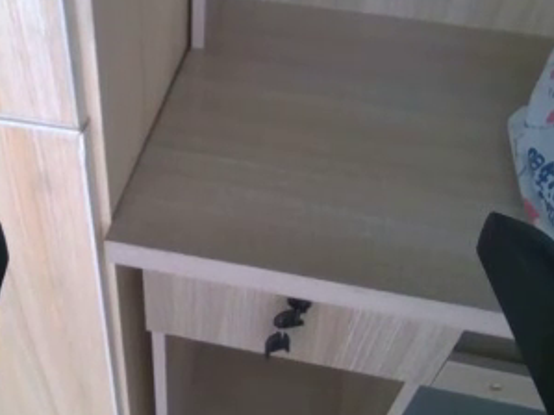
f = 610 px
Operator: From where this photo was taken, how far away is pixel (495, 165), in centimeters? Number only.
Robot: 62.5
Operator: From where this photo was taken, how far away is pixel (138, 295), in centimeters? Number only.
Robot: 61.8
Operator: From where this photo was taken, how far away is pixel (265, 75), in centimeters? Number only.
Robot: 68.9
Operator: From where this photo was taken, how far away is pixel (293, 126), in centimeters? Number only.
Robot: 63.3
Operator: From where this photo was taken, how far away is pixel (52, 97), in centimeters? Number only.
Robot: 41.2
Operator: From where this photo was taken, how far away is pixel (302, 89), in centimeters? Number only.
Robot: 67.7
